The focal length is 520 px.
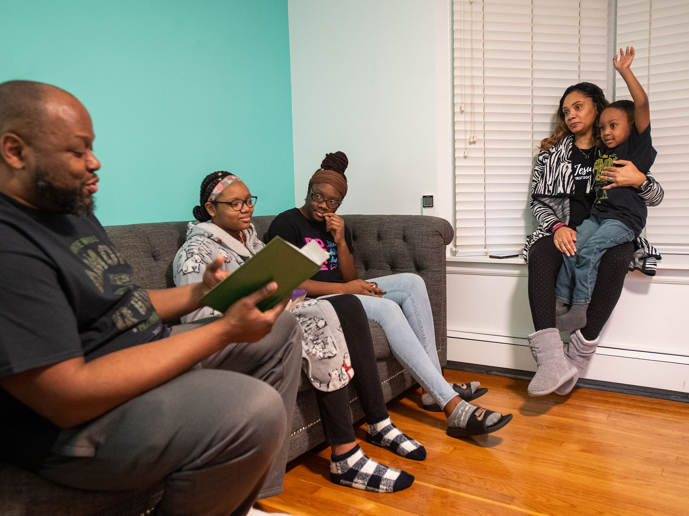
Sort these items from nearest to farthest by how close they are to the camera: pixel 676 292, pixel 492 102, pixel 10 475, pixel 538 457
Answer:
pixel 10 475
pixel 538 457
pixel 676 292
pixel 492 102

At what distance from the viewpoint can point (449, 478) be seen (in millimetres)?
1687

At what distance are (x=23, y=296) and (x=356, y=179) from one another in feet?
7.87

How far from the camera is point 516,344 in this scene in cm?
267

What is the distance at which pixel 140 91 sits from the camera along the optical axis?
2.23m

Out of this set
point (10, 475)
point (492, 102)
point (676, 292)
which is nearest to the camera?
point (10, 475)

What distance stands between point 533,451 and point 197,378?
136 cm

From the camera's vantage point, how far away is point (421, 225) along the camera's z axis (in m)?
2.52

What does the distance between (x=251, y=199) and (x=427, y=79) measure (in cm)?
137

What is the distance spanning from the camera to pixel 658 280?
2361 millimetres

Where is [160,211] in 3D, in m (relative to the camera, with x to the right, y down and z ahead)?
(-0.84, -0.21, 2.35)

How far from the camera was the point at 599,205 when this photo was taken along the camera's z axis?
7.92 ft

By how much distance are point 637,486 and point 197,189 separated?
7.04 ft

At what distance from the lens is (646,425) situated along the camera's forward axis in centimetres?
206

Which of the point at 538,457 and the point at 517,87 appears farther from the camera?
the point at 517,87

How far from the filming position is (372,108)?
301cm

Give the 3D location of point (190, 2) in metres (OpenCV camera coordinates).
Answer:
(-0.74, -1.22, 2.46)

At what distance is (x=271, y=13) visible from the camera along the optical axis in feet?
9.96

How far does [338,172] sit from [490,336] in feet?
3.90

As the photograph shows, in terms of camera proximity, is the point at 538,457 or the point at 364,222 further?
the point at 364,222

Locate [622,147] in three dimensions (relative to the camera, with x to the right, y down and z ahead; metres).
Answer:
(1.29, -0.51, 2.40)

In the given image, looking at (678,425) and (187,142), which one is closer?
(678,425)

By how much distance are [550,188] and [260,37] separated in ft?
5.90
